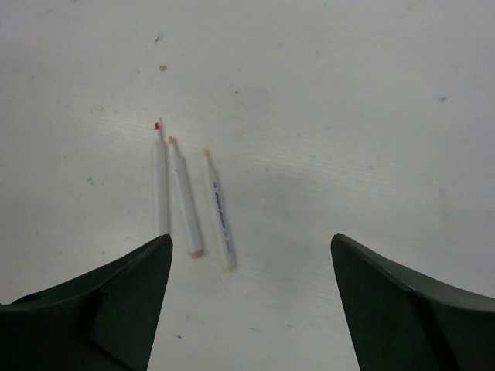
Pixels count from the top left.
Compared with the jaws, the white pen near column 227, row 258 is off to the left.
